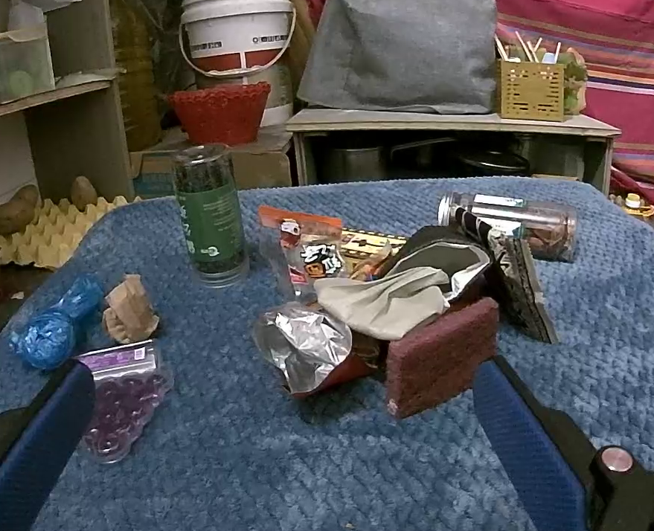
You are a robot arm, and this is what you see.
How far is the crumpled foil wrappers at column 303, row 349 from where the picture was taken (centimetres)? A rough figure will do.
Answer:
The depth of the crumpled foil wrappers at column 303, row 349 is 25cm.
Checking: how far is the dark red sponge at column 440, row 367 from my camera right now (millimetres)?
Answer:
The camera is separated from the dark red sponge at column 440, row 367 by 264mm.
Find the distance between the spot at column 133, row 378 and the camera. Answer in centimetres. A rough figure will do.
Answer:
The spot at column 133, row 378 is at a depth of 30cm.
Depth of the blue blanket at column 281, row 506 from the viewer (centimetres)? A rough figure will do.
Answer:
The blue blanket at column 281, row 506 appears at a camera distance of 22cm.
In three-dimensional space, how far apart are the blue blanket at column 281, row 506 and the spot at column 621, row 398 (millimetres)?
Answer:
In the real scene, the blue blanket at column 281, row 506 and the spot at column 621, row 398 are separated by 224mm, point to point.
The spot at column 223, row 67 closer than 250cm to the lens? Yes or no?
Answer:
yes
